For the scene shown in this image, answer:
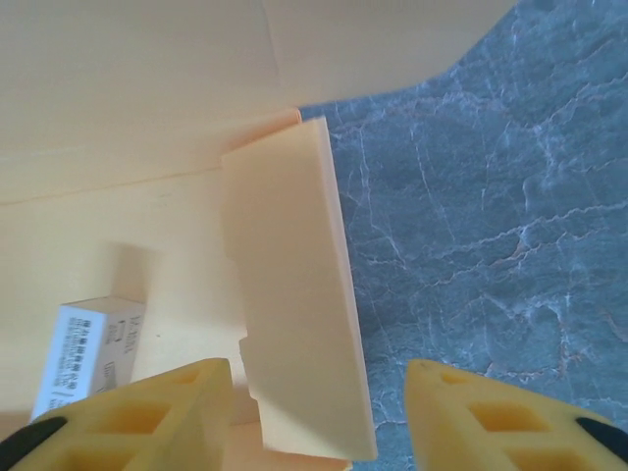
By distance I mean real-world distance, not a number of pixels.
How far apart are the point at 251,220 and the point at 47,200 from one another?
95mm

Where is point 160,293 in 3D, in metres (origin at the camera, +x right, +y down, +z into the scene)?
(-0.063, 0.024, 0.152)

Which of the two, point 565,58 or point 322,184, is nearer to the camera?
point 322,184

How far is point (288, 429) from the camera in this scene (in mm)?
118

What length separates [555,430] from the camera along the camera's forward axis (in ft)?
0.200

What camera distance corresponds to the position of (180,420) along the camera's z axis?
0.210 ft

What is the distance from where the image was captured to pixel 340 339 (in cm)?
10.9

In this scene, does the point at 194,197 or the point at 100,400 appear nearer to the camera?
the point at 100,400

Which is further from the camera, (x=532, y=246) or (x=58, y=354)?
(x=532, y=246)

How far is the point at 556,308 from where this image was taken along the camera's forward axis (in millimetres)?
155

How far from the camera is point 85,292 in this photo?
15.1 cm

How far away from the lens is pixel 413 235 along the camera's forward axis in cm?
15.6

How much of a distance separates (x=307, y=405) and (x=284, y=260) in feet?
0.144

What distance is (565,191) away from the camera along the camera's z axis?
0.524 feet

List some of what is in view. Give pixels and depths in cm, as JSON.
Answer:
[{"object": "small white printed label", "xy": [93, 354], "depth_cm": 12.0}]

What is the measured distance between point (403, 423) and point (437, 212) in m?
0.085

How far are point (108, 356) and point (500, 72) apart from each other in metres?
0.190

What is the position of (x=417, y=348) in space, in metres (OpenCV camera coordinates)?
(0.039, 0.046, 0.152)
